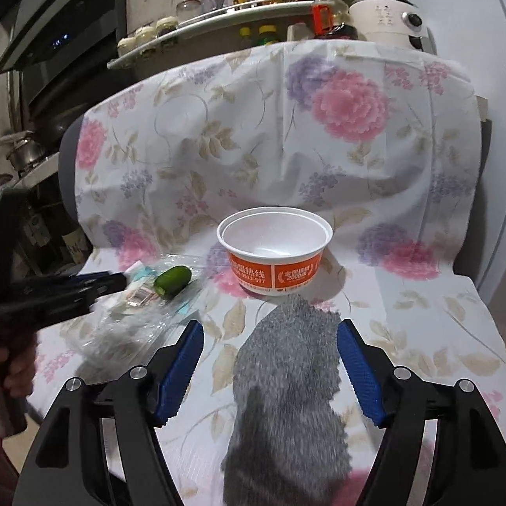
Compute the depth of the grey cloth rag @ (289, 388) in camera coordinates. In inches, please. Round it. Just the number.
6
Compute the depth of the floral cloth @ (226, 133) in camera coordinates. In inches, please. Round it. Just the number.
12
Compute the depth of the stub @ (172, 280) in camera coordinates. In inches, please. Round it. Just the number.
12
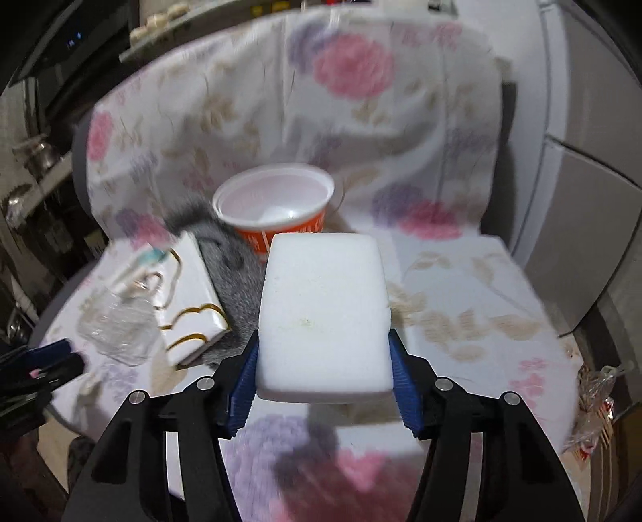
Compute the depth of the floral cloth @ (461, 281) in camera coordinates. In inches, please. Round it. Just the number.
9
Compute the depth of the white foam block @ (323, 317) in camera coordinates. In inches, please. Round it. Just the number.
5
